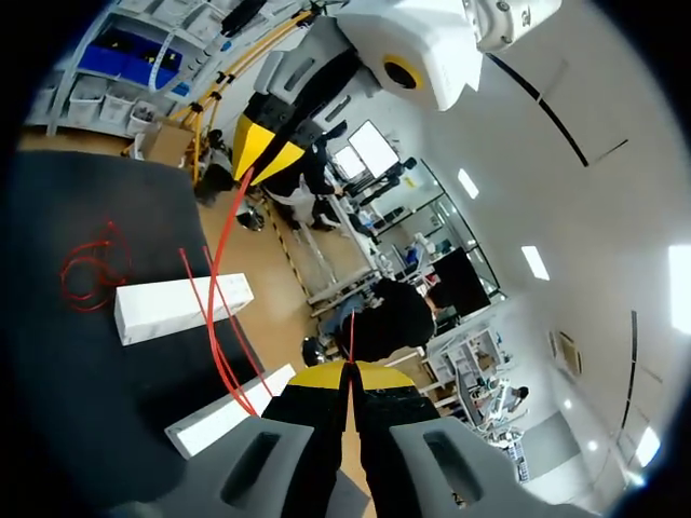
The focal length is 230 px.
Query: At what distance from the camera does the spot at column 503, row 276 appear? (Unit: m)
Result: About 4.70 metres.
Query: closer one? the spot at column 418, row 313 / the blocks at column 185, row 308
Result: The blocks at column 185, row 308.
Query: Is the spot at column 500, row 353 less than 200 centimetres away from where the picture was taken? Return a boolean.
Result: False
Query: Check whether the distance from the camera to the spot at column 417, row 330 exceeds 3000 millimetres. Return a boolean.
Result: False
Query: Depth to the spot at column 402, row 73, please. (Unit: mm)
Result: About 91 millimetres.
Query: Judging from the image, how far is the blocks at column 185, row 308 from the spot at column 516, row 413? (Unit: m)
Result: About 5.34 metres.
